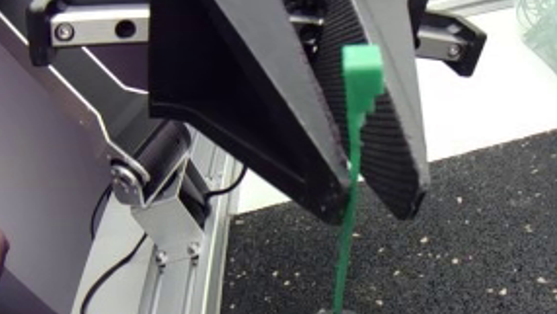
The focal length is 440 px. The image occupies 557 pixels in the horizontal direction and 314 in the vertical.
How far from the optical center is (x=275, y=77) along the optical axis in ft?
0.318

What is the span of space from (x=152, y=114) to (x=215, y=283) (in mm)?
299

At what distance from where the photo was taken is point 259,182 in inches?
20.65

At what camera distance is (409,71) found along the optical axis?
0.337 ft

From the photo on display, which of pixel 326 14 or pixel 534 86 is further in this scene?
pixel 534 86

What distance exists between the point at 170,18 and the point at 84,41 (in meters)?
0.032

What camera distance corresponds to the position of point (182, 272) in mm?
411

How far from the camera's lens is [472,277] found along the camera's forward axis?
12.23 inches

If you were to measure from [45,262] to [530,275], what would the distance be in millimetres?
1585

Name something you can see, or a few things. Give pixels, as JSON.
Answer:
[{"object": "tie", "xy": [361, 78]}]

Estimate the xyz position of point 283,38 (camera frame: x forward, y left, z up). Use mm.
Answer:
(102, -1, 28)

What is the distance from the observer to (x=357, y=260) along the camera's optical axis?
1.215 ft

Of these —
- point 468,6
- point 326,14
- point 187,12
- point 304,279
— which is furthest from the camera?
point 468,6

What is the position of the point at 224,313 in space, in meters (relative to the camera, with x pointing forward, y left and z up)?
(0.382, 0.051, -0.139)

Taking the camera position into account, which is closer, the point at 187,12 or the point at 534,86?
the point at 187,12

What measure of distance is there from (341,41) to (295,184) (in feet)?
0.136

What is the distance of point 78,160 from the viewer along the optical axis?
71.68 inches

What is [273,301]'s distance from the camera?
0.372 meters
